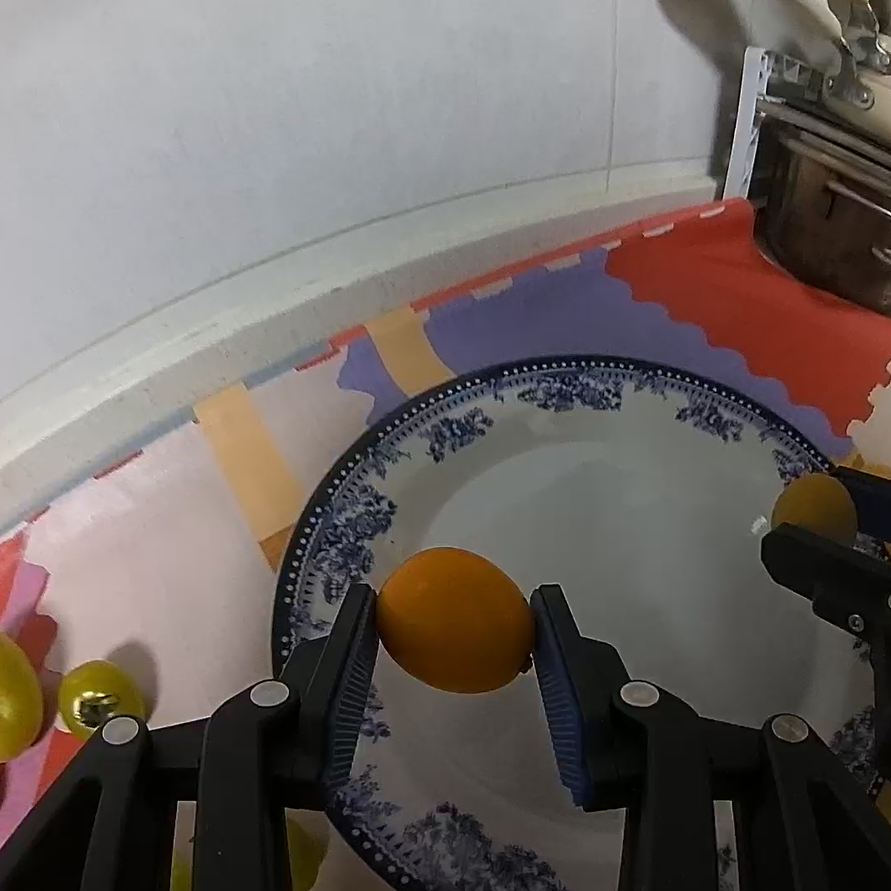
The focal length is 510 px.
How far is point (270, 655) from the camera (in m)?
0.150
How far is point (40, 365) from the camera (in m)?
0.160
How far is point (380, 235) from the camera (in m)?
0.225
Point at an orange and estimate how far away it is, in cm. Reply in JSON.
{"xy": [452, 618], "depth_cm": 10.0}
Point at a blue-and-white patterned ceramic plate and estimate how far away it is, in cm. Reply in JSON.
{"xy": [624, 483], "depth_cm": 18.5}
